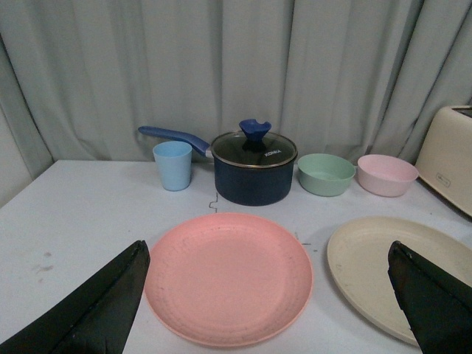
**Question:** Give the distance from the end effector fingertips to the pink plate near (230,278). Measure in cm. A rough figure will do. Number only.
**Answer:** 34

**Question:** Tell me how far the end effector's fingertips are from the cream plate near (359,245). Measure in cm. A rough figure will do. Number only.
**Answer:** 42

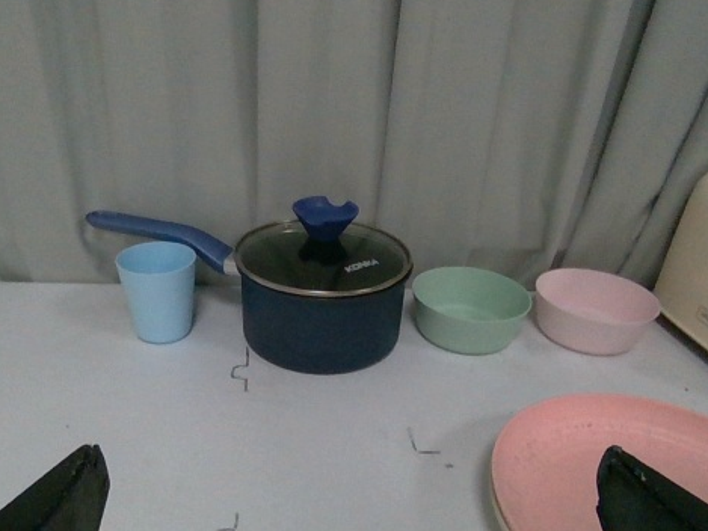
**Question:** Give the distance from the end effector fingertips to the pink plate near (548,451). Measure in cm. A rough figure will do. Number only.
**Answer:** 42

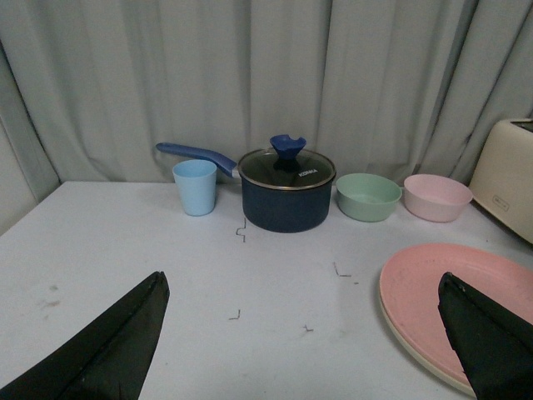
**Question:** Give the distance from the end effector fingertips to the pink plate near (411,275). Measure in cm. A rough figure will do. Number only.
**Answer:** 42

